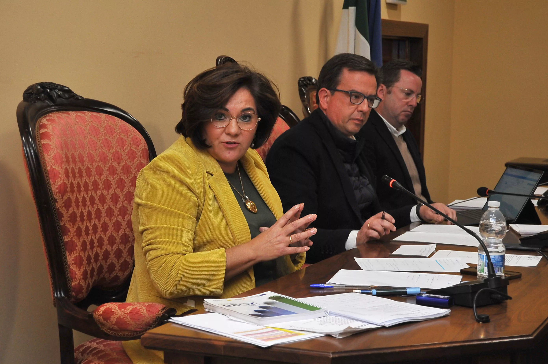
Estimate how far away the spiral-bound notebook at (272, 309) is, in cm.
298.5
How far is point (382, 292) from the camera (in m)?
3.12
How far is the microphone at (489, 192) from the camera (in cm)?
388.2
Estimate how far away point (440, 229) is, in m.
3.94
